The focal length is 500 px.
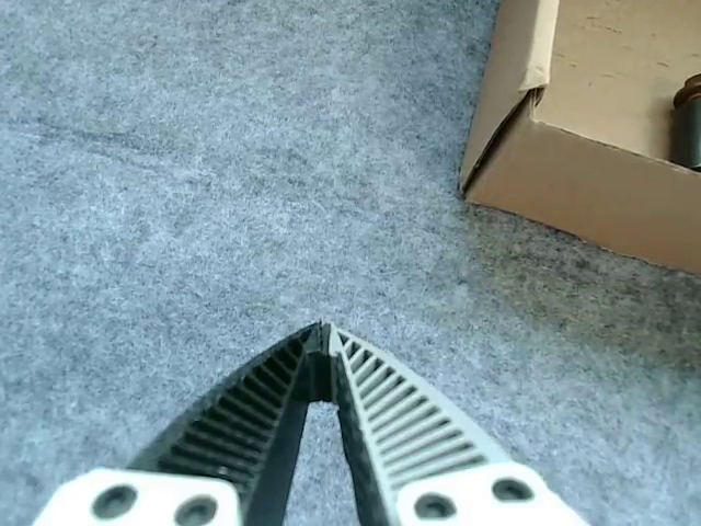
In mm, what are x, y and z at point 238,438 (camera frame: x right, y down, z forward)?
(-19, 33, 90)

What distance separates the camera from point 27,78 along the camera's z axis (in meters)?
0.181

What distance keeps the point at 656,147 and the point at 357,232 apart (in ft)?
0.410

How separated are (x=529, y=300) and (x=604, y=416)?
4.4 centimetres

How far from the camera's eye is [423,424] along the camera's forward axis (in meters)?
0.093

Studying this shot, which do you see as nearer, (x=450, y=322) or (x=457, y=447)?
(x=457, y=447)

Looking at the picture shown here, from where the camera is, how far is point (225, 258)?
16.7cm

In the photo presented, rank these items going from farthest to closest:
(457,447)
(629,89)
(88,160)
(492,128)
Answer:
(629,89)
(88,160)
(492,128)
(457,447)

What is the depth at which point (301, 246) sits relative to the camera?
17.1cm

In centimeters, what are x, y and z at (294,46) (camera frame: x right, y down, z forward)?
(-1.9, -8.4, 19.8)

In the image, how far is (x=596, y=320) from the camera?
0.175m

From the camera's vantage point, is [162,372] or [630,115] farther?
[630,115]

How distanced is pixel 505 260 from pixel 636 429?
69mm

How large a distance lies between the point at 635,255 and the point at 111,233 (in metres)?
0.185

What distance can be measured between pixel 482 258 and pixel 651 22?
0.138 m

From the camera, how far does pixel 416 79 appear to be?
0.198m

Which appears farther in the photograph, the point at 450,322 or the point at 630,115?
the point at 630,115

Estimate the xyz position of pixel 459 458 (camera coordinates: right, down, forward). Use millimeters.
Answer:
(20, 34, 84)

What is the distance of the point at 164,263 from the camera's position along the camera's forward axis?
165 millimetres

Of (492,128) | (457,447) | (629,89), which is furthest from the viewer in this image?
(629,89)

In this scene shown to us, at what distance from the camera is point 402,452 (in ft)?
0.284

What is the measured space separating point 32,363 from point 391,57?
0.549 feet

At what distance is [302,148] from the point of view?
183 millimetres
